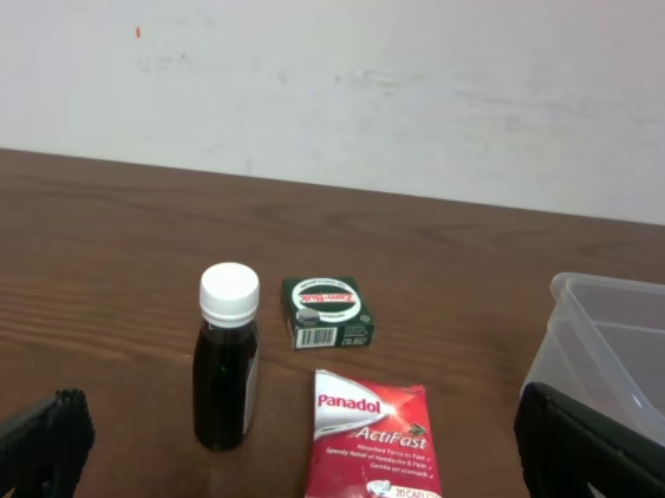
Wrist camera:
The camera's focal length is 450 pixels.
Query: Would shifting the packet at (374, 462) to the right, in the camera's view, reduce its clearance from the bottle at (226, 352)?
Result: no
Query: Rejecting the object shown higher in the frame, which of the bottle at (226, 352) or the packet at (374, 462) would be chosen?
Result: the packet
